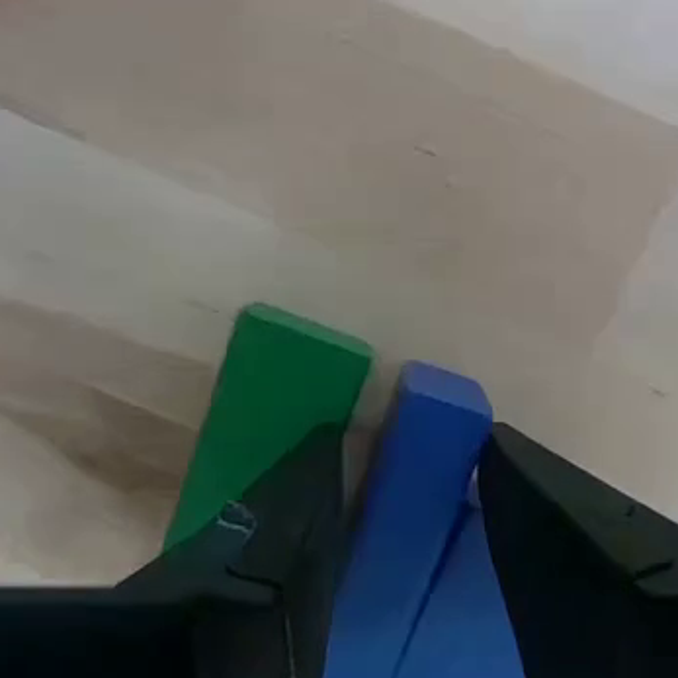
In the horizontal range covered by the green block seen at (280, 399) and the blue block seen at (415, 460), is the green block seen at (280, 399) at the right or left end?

left

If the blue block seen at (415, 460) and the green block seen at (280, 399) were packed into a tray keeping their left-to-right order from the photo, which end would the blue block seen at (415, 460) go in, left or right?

right

